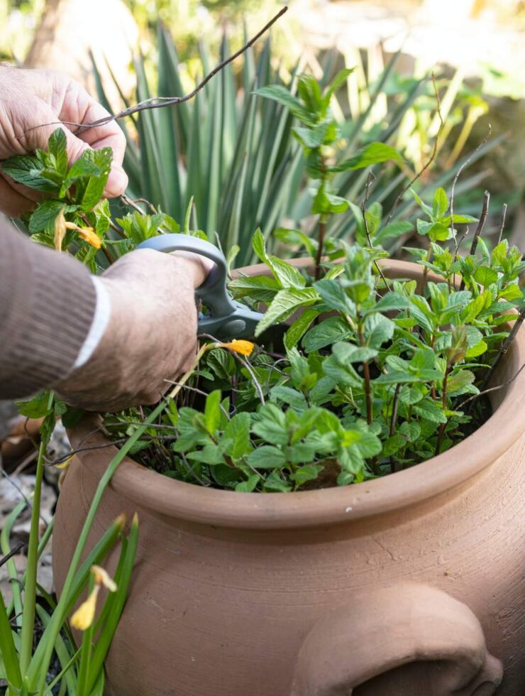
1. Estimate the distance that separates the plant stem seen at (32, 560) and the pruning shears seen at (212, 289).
Roughly 203 mm in a straight line.
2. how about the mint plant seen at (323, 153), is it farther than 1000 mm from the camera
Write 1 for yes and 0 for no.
0
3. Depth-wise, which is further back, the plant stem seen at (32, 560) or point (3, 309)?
My answer is the plant stem seen at (32, 560).
